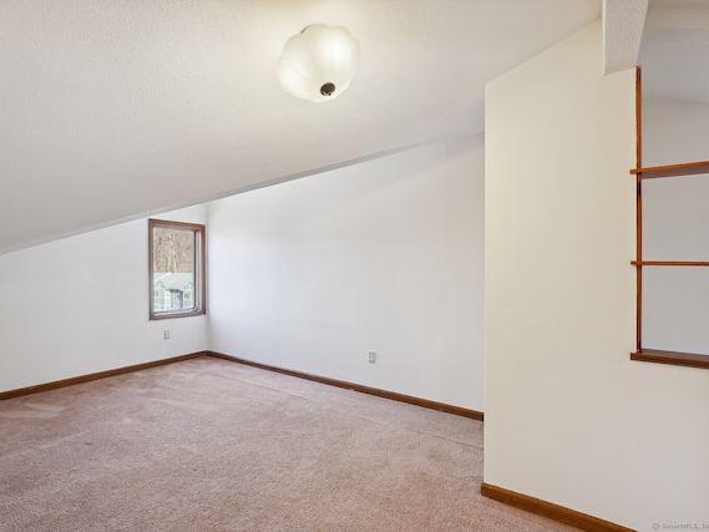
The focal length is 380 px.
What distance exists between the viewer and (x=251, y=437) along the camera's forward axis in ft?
9.78

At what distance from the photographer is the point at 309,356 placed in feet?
14.9

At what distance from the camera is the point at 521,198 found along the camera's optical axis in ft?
7.14

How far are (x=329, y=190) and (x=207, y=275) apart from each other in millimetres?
2537

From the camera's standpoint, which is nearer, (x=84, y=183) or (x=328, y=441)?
(x=84, y=183)

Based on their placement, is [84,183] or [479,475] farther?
[479,475]

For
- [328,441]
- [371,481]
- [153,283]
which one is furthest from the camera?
[153,283]

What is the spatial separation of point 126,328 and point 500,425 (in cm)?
447

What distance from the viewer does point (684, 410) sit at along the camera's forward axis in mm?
1779

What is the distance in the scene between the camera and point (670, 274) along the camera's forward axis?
2.83 m

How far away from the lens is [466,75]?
2.17 m

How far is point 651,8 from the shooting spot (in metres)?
1.84

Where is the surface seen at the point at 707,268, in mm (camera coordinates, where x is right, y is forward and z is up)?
(2455, 2757, -17)

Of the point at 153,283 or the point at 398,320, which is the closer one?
the point at 398,320

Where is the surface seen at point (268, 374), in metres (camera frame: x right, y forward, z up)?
(-1.07, 4.71, -1.34)

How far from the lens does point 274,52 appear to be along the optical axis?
1601mm

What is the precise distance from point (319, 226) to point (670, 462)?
3513 millimetres

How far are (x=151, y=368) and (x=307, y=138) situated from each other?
410 cm

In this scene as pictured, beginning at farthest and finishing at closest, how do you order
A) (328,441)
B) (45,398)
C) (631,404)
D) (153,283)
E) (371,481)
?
1. (153,283)
2. (45,398)
3. (328,441)
4. (371,481)
5. (631,404)

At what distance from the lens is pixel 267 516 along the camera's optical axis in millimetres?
2051

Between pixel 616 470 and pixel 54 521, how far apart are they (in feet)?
9.44

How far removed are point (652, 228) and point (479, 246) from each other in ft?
3.96

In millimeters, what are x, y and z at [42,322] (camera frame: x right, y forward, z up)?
(-3366, 4012, -605)
